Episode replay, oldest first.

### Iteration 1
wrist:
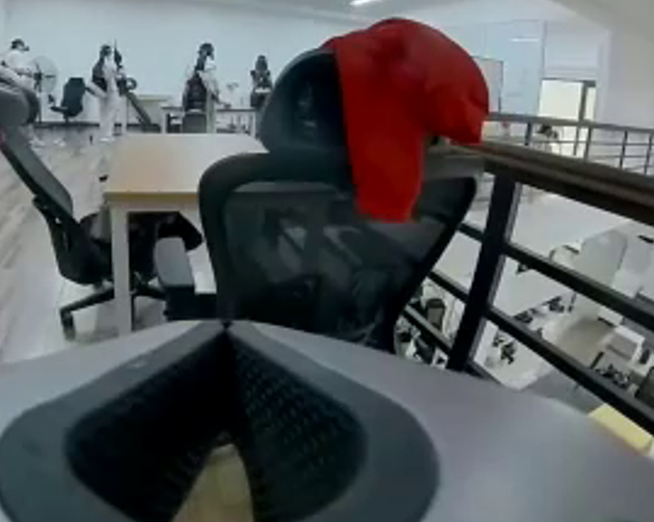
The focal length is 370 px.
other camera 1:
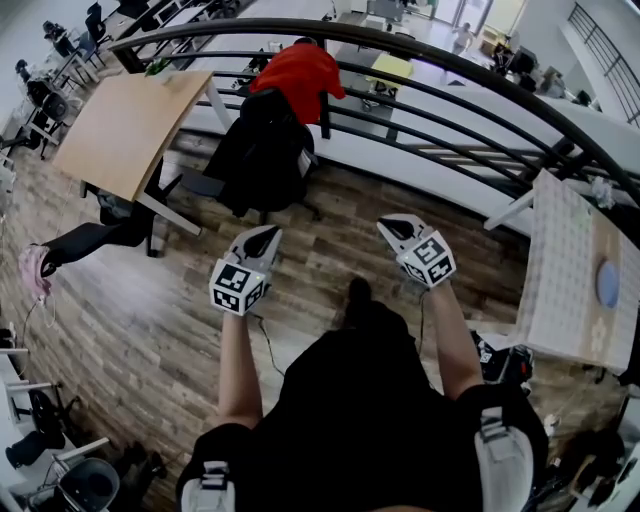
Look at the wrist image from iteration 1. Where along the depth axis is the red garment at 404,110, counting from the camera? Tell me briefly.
Around 42.9 centimeters.

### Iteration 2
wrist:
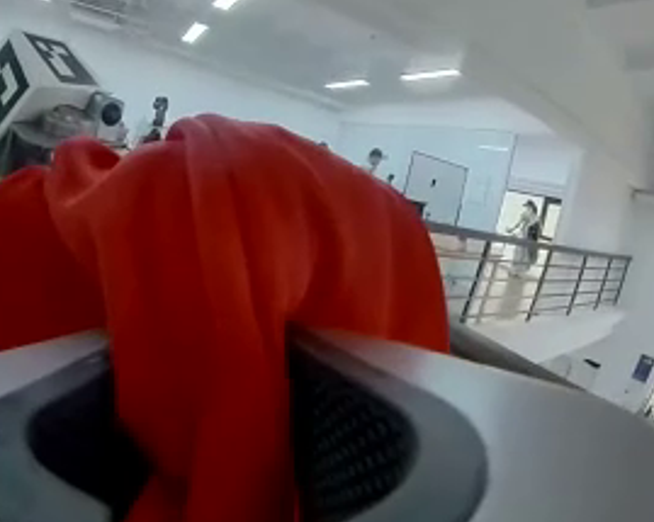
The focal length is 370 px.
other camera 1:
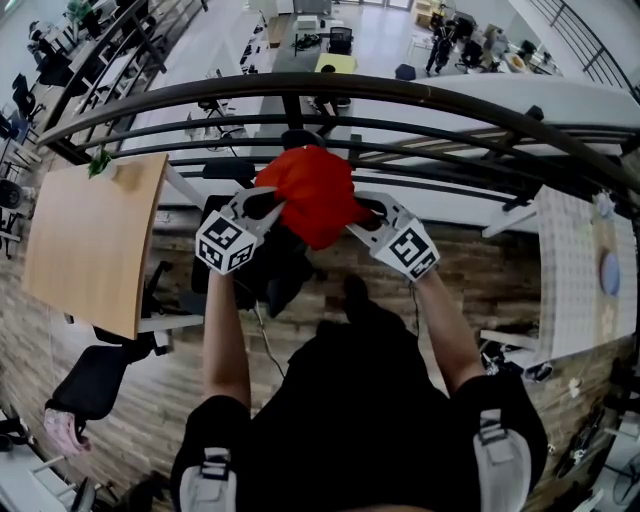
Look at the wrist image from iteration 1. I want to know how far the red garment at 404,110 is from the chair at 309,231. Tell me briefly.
~25.9 centimeters

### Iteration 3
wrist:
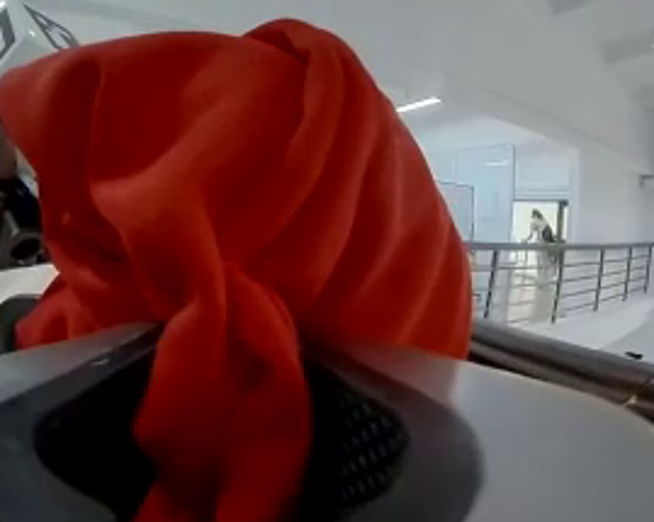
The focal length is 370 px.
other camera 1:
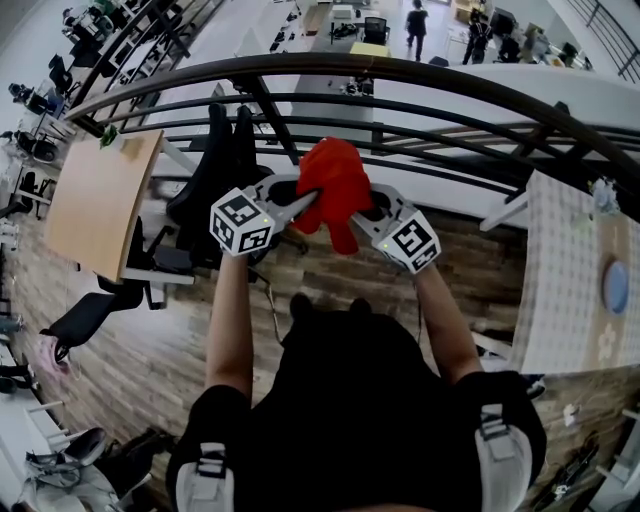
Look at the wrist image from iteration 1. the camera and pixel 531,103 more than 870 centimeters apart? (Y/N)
N
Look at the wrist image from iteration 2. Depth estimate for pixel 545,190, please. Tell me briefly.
Approximately 510.1 centimeters.
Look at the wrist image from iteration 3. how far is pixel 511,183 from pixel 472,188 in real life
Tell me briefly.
Somewhere around 58.2 centimeters.
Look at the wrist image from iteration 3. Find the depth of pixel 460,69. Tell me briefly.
Its depth is about 300.8 centimeters.
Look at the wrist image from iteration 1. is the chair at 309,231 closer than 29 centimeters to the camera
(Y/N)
N
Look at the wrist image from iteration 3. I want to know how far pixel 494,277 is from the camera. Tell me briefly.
Depth: 354.1 centimeters.
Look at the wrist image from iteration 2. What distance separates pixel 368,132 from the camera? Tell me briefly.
584.5 centimeters, roughly.
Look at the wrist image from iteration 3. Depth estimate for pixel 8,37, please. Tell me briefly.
11.5 centimeters, roughly.
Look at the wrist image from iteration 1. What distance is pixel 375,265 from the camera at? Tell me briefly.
76.2 centimeters.
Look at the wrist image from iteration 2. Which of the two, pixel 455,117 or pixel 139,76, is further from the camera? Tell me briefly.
Pixel 455,117 sits farther back.
